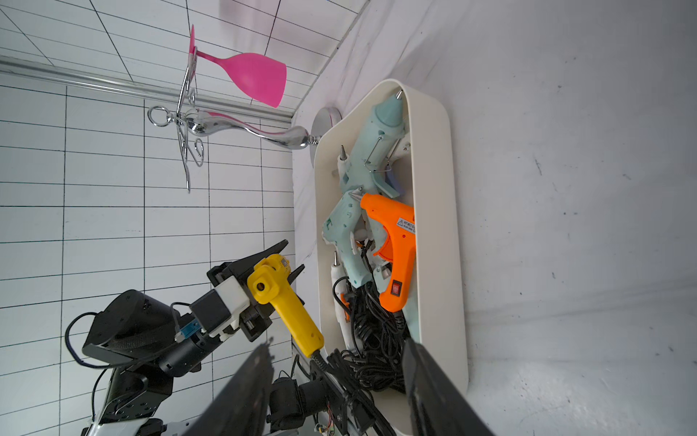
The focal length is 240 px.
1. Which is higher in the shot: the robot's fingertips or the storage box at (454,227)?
The storage box at (454,227) is higher in the shot.
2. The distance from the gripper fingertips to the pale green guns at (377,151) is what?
0.247 m away.
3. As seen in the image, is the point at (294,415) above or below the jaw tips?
In the image, the point at (294,415) is below the jaw tips.
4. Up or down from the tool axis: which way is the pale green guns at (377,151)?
You'd move up.
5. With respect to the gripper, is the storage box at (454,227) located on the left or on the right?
Right, that's it.
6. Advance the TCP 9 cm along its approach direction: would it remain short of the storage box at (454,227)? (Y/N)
Y
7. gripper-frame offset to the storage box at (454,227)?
The gripper should go 0.126 m to the right, 0.042 m down and 0.177 m forward.
